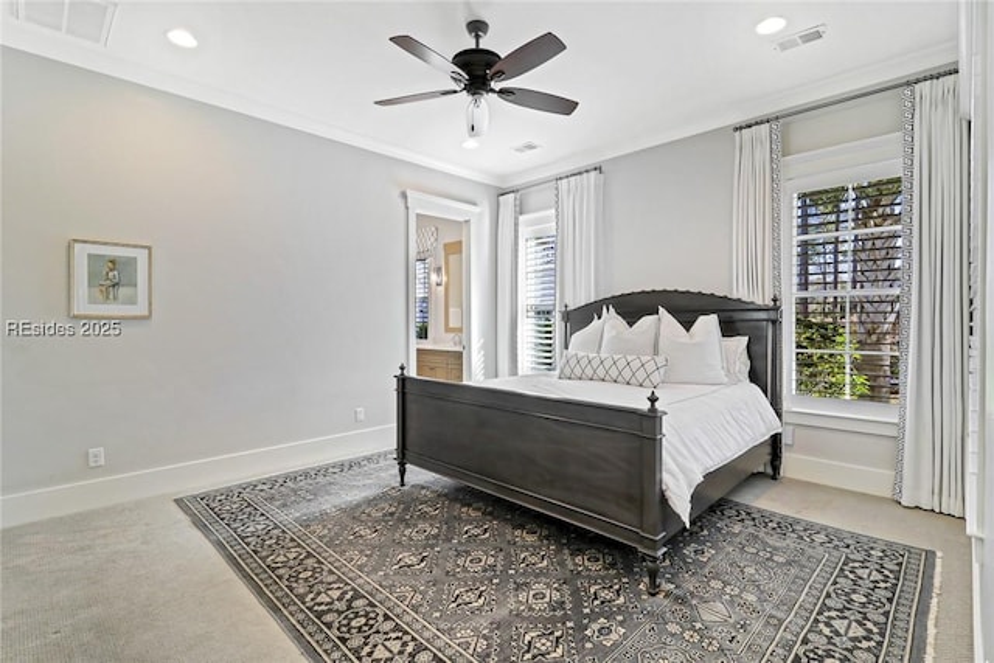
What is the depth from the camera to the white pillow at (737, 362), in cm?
375.6
